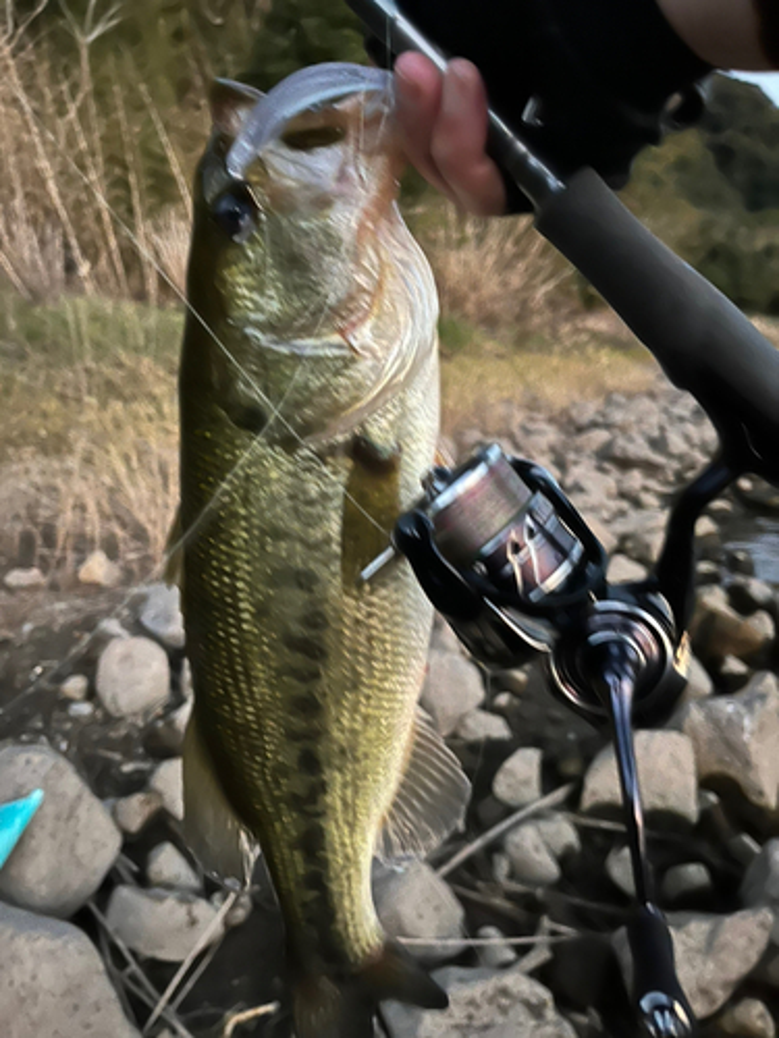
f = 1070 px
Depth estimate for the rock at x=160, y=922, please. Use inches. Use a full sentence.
The distance between the lens and the rock at x=160, y=922 is 35.7 in.
